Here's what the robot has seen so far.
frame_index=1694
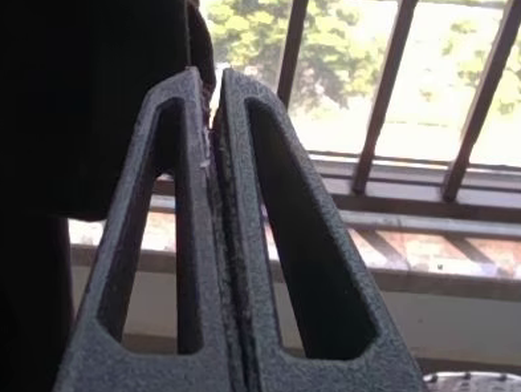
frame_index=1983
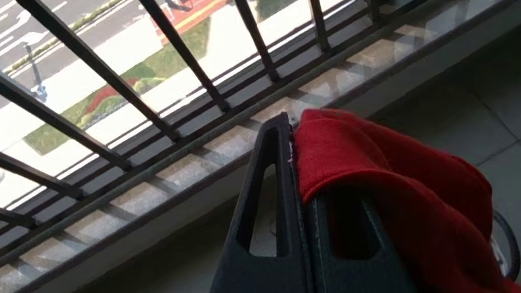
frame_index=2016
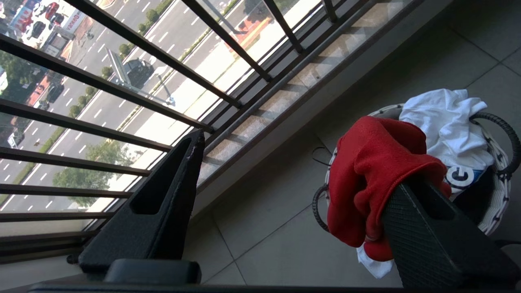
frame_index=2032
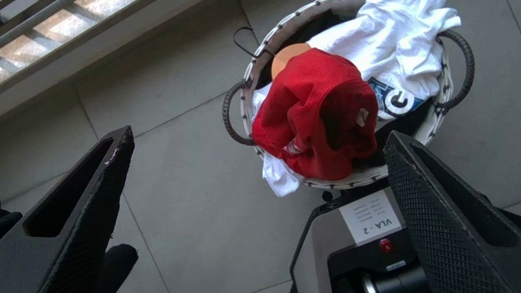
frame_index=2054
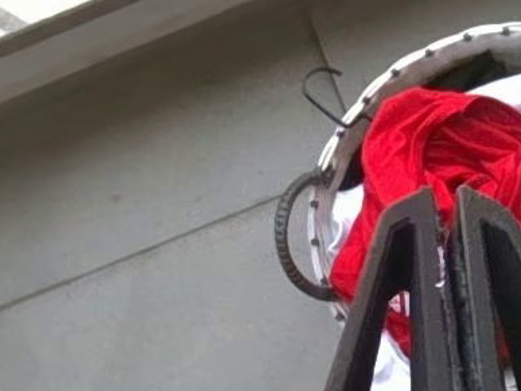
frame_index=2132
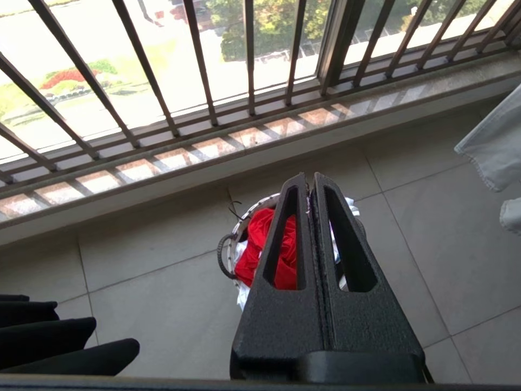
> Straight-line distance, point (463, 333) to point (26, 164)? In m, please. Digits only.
1.61
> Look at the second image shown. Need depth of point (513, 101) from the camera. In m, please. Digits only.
1.16
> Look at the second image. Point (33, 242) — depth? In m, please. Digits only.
1.02
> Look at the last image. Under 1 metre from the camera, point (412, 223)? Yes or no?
no
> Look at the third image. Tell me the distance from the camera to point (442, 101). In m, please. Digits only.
0.61
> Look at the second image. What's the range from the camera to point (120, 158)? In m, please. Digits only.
0.97
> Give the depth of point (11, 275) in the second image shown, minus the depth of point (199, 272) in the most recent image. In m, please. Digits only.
-0.34
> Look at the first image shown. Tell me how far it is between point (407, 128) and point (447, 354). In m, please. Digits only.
0.36
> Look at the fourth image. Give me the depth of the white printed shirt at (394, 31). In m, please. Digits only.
0.66
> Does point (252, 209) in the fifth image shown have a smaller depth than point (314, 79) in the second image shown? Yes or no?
no
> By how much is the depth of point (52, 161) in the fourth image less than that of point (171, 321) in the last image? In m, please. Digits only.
0.20
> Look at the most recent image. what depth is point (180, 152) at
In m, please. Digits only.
1.23
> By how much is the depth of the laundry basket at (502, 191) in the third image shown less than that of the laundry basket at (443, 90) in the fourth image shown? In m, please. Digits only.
0.12
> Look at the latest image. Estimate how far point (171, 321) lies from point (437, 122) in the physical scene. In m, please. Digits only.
1.42
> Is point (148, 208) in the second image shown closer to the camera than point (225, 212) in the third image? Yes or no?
yes
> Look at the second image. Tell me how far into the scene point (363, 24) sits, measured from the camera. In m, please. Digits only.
1.02
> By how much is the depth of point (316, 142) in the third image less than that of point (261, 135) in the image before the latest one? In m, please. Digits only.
0.18
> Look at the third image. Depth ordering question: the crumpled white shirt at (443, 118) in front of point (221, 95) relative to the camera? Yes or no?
yes
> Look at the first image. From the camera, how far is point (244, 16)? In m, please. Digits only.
1.16
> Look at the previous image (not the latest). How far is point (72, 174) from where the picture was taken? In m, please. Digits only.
1.29
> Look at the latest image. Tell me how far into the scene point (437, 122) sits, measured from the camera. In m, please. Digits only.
1.59
